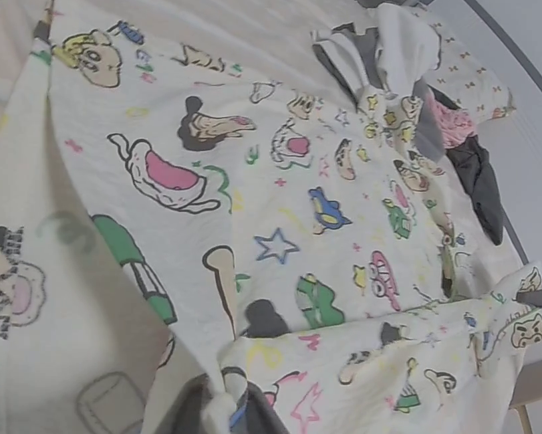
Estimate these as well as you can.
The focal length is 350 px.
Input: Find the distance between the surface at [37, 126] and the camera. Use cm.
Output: 11.9 centimeters
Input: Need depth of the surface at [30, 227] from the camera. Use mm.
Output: 106 millimeters
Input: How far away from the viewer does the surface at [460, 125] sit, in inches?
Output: 33.9 inches
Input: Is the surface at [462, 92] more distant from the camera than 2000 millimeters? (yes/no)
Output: no
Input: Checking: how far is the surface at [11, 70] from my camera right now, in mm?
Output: 126 millimeters
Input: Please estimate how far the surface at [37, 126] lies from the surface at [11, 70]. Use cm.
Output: 4.1 centimeters
